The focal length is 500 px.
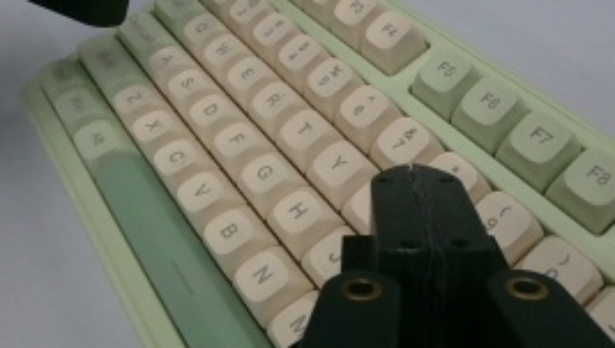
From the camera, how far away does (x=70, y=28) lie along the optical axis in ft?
0.941

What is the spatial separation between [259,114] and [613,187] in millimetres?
113

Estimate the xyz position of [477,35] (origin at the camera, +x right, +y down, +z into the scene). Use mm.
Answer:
(76, -61, 214)

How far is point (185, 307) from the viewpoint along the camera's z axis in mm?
143

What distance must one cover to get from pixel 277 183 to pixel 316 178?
0.012 m

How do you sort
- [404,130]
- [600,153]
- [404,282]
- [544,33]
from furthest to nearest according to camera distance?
[544,33]
[404,130]
[600,153]
[404,282]

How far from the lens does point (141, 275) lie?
0.517 ft

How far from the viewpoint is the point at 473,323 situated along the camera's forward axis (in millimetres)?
69

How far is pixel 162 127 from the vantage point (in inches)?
7.22

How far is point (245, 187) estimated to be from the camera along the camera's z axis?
0.160 meters

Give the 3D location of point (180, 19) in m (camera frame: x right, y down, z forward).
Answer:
(-0.052, -0.065, 0.217)

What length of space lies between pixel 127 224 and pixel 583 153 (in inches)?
5.45

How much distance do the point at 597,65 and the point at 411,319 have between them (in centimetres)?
17.0

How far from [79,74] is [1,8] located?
0.462ft

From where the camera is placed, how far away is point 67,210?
8.33 inches

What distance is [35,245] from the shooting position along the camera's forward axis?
20.5 centimetres

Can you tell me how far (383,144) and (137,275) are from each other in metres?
0.085

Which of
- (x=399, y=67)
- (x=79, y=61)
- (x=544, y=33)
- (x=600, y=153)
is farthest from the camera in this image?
(x=79, y=61)

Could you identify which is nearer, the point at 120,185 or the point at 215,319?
the point at 215,319

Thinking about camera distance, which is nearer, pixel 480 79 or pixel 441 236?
pixel 441 236

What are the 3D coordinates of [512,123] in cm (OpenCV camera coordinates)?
(6.0, -1.5, 14.0)

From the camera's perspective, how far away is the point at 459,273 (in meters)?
0.068
